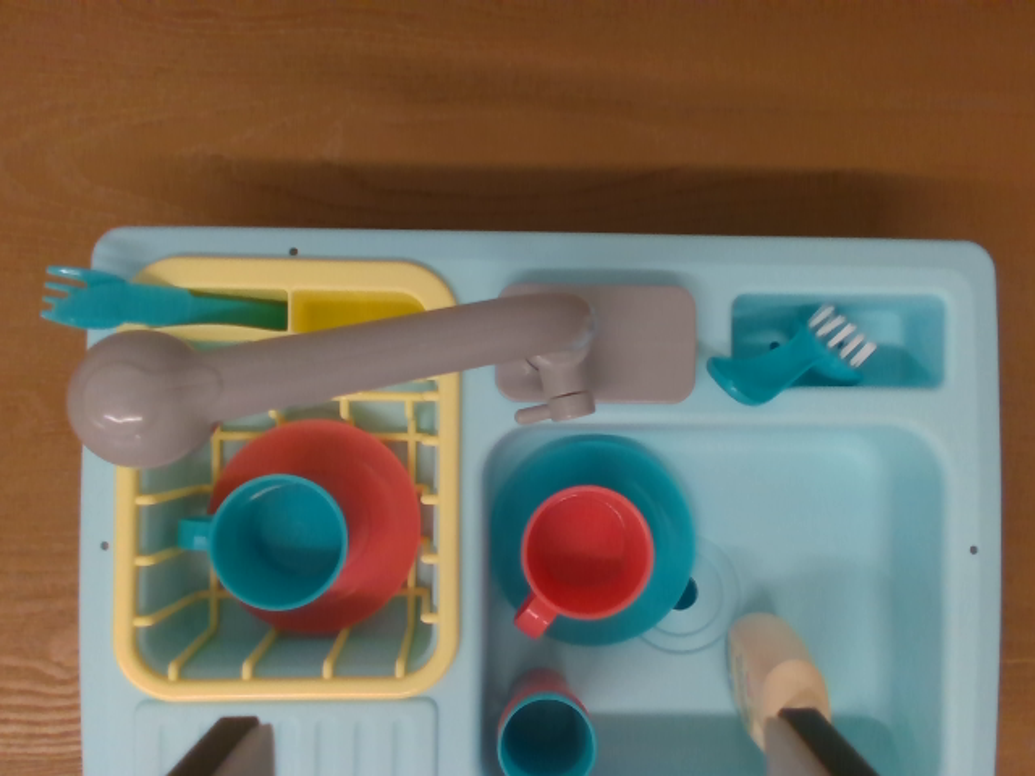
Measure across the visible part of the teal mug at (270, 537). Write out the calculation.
Real size: about 6.2 cm
Edge pixels: (225, 587), (317, 485)
Size in the image = sqrt((317 - 225)^2 + (587 - 485)^2) = 137 px
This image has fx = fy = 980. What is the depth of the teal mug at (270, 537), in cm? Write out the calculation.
Depth = focal length * real size / size in the image = 980 * 6.2 / 137 = 44.4 cm
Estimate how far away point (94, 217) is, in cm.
52.0
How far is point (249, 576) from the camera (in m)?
0.438
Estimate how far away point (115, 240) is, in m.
0.427
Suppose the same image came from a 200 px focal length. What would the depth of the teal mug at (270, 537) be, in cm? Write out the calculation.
Depth = focal length * real size / size in the image = 200 * 6.2 / 137 = 9.1 cm
